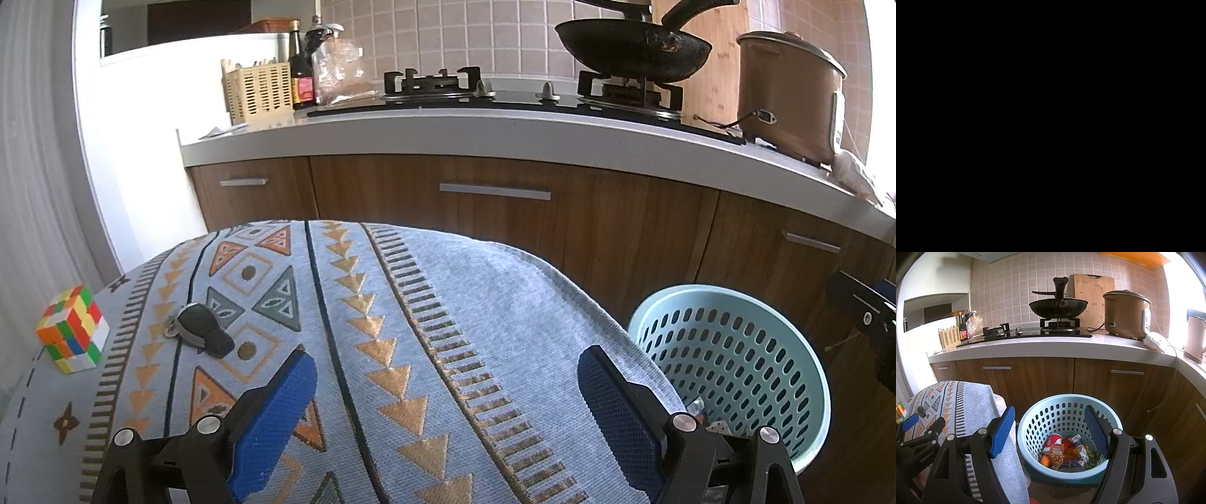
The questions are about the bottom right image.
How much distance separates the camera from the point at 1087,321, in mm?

752

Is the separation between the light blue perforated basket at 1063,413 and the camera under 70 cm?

Yes

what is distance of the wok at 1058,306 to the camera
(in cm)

44.1

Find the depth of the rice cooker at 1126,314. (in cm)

40.7

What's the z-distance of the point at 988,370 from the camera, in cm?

46.6

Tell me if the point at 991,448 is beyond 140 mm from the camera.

No

